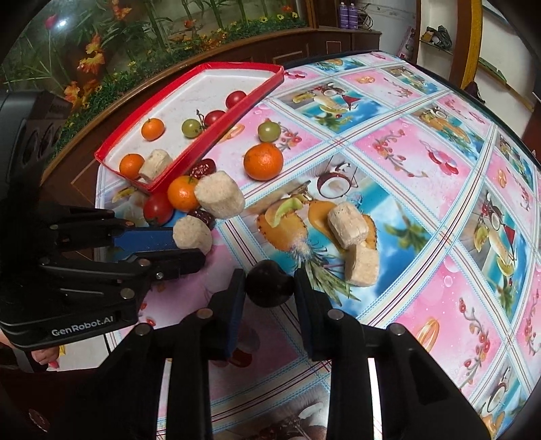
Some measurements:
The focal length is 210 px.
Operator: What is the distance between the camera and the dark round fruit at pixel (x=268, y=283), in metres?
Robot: Looks like 0.109 metres.
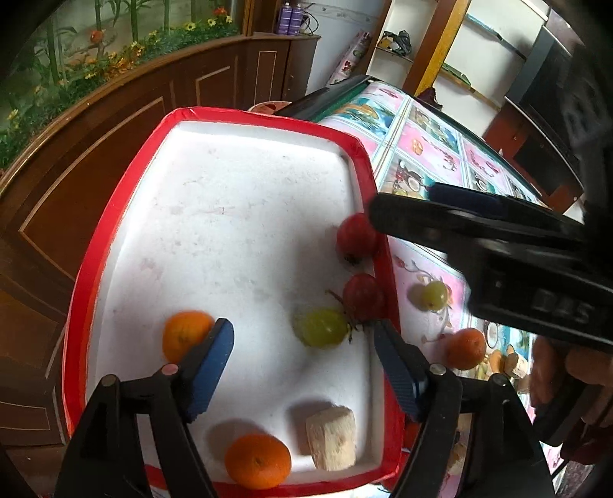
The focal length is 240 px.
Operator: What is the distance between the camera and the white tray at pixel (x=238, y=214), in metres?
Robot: Looks like 0.171 metres.
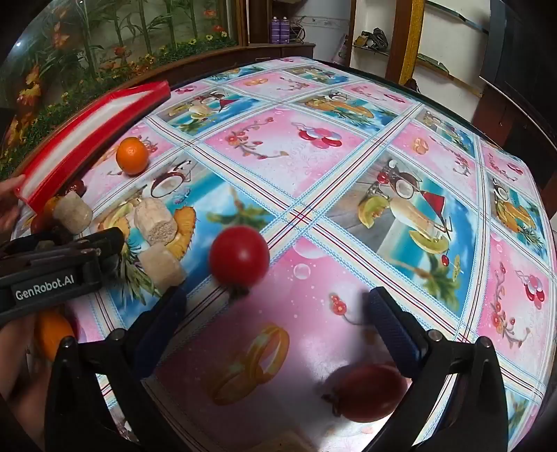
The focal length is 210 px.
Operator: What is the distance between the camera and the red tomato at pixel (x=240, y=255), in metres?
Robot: Looks like 0.097 metres.
